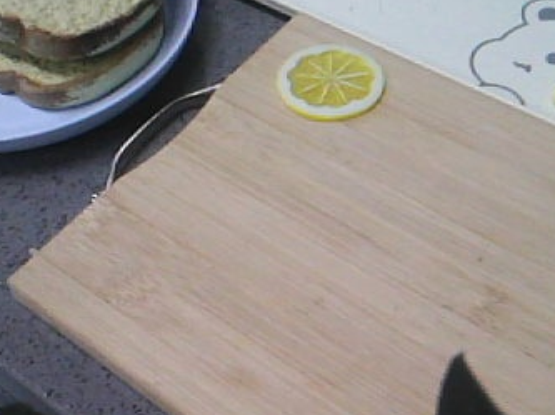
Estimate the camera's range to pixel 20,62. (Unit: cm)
About 45.4 cm.
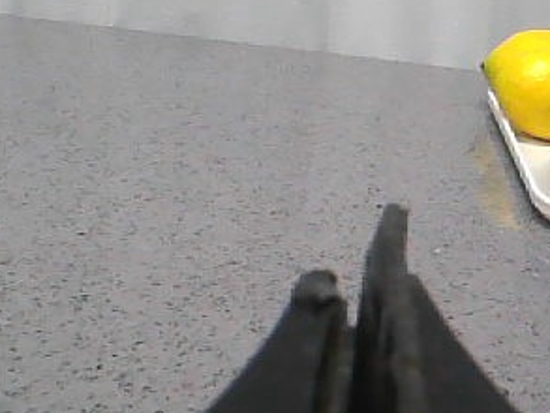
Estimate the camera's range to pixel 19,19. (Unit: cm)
About 80.3 cm.
